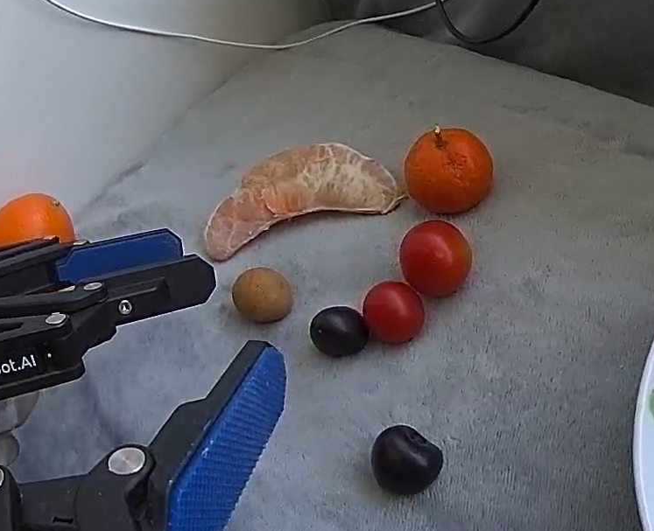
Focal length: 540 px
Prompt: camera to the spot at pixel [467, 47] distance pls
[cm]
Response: 34 centimetres.

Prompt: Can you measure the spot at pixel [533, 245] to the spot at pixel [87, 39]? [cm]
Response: 33 centimetres.

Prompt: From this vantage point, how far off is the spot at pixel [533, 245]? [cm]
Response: 22 centimetres.

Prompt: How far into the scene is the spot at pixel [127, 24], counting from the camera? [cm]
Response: 35 centimetres.

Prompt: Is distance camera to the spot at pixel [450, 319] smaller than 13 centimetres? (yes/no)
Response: No.

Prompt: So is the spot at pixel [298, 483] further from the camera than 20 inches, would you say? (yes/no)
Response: No.

